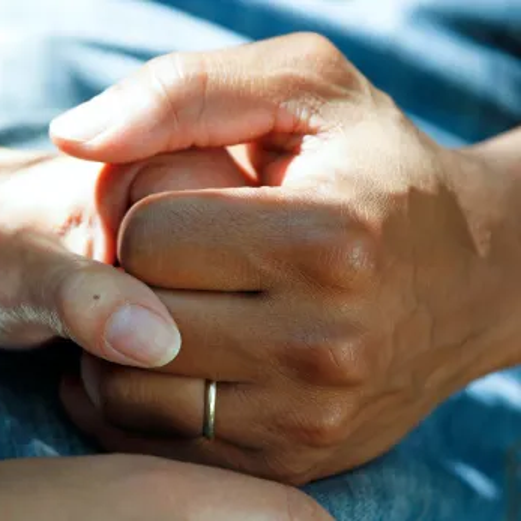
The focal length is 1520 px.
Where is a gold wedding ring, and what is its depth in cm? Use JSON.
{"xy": [209, 410], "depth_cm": 38.8}
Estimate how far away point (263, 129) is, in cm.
41.1
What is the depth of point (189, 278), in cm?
38.4
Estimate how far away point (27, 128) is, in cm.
47.9
